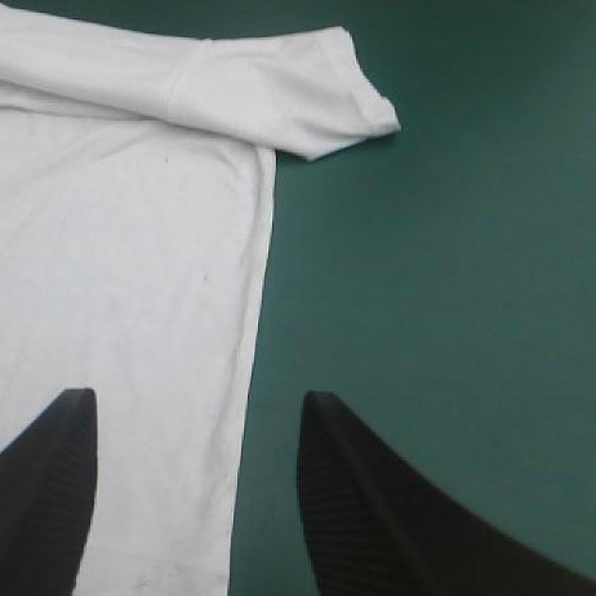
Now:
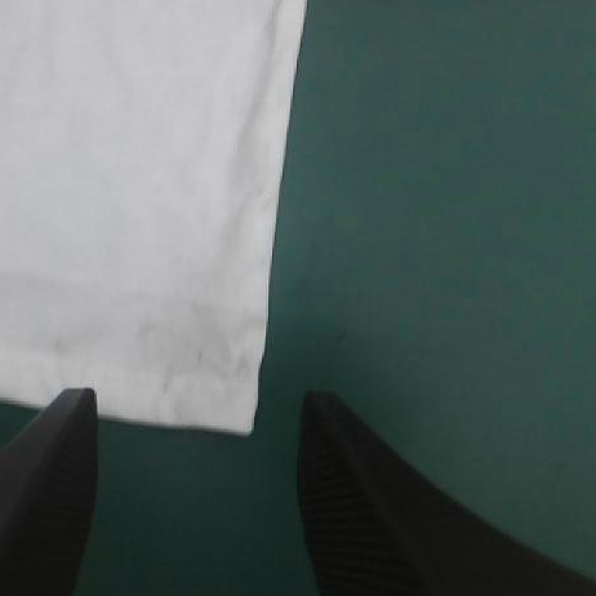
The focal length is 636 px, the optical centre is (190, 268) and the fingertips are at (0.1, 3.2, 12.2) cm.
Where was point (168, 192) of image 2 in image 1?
[161, 476]
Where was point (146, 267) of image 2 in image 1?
[143, 534]
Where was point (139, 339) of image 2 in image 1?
[136, 593]
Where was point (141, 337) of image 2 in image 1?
[137, 591]
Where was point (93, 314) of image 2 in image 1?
[102, 571]
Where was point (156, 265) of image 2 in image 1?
[150, 532]
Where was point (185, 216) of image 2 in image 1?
[172, 494]
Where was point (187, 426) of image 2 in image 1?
out of view
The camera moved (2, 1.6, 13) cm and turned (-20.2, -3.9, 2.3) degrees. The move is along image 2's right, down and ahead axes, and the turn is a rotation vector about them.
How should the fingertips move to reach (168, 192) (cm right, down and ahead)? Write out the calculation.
Match in image 1: (161, 476)
Lens distortion: small
Corrected for the turn = (161, 476) rotated by (20.2, 3.9, -2.3) degrees = (209, 245)
Shift in y = 245 − 192 = 53 px
Pixels from centre = 245 − 268 = -23 px
Depth = (focal length × move down − pixels from centre × move ahead) ÷ shift = (636 × 1.6 − (-23) × 13) ÷ 53 = (1017.6 − (-299)) ÷ 53 = 1316.6 ÷ 53 = 24.8 cm
Right of the camera = (x − centre x) × depth ÷ focal length = (168 − 190) × 24.8 ÷ 636 = -0.9 cm
Down from the camera = (y − centre y) × depth ÷ focal length = (192 − 268) × 24.8 ÷ 636 = -3.0 cm
Offset = (right, down, depth) − fingertips = (-0.9, -3.0, 24.8) − (0.1, 3.2, 12.2) = (-1.0, -6.2, 12.6) cm
Between the fingers? no
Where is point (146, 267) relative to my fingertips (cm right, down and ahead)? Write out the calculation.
Match in image 1: (143, 534)
Lens distortion: small
Corrected for the turn = (143, 534) rotated by (20.2, 3.9, -2.3) degrees = (194, 296)
Shift in x = 194 − 146 = 48 px
Pixels from centre = 194 − 190 = 4 px
Depth = (focal length × move right − pixels from centre × move ahead) ÷ shift = (636 × 2 − 4 × 13) ÷ 48 = (1272 − 52) ÷ 48 = 1220 ÷ 48 = 25.4 cm
Right of the camera = (x − centre x) × depth ÷ focal length = (146 − 190) × 25.4 ÷ 636 = -1.8 cm
Down from the camera = (y − centre y) × depth ÷ focal length = (267 − 268) × 25.4 ÷ 636 = 0.0 cm
Offset = (right, down, depth) − fingertips = (-1.8, 0.0, 25.4) − (0.1, 3.2, 12.2) = (-1.9, -3.2, 13.2) cm
Between the fingers? no
